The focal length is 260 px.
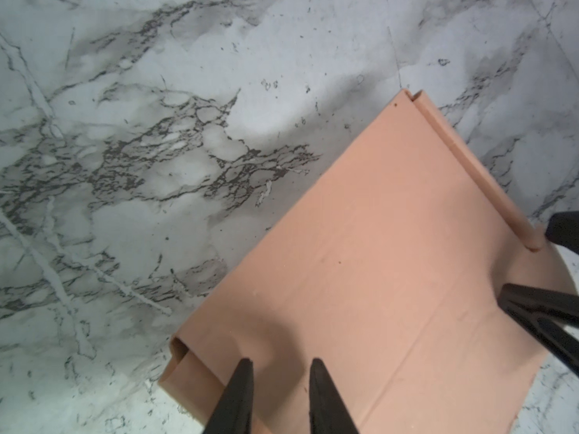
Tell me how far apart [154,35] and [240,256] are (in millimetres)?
123

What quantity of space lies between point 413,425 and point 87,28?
238 millimetres

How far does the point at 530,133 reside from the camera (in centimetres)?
19.7

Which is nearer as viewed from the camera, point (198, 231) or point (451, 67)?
point (198, 231)

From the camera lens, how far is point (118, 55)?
0.455ft

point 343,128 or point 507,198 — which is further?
point 343,128

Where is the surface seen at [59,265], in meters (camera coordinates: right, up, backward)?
(-0.113, -0.022, -0.124)

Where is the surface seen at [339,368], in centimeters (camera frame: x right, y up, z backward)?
(2.0, -5.7, -10.4)

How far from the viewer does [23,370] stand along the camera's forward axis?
11.6cm

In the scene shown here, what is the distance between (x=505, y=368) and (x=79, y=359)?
0.207 meters

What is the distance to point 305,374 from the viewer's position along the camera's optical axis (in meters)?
0.100

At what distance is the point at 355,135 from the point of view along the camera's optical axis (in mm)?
166

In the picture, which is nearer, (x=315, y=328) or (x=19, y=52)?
(x=315, y=328)

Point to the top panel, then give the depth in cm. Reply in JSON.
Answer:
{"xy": [361, 276], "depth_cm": 11.2}

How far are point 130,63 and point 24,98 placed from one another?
0.173 feet

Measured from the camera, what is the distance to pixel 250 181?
0.149m

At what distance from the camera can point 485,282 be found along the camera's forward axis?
12.9cm

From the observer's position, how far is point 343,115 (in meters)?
0.165
